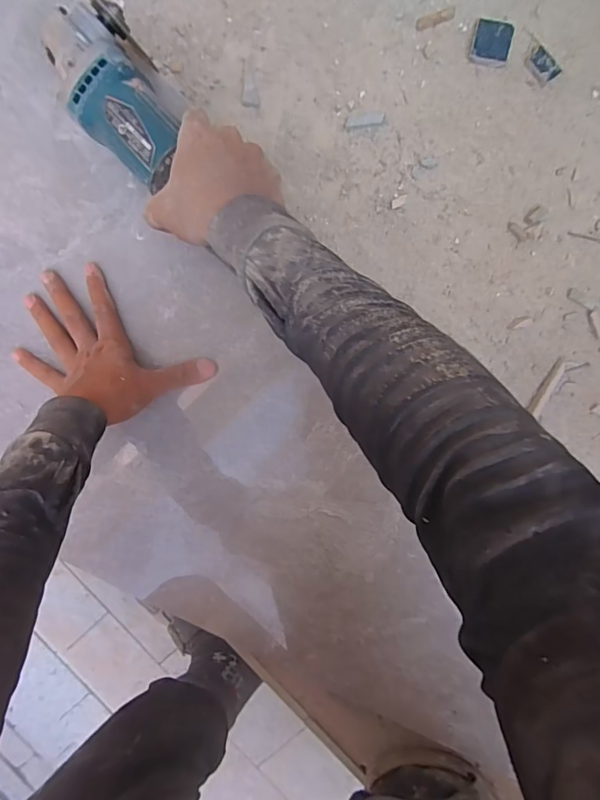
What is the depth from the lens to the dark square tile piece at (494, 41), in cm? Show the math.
Edges: (496, 20), (485, 64)
Real size across the line of sight ~ 4.6 cm
Size in the image = sqrt((496 - 485)**2 + (64 - 20)**2) = 45 px
Focal length ~ 450 px
Distance from the camera = focal length * real size / size in the image = 450 * 4.6 / 45 = 46.0 cm
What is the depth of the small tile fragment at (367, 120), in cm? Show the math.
Edges: (345, 123), (385, 118)
Real size across the line of sight ~ 4.3 cm
Size in the image = sqrt((385 - 345)**2 + (123 - 118)**2) = 40 px
Distance from the camera = focal length * real size / size in the image = 450 * 4.3 / 40 = 48.4 cm
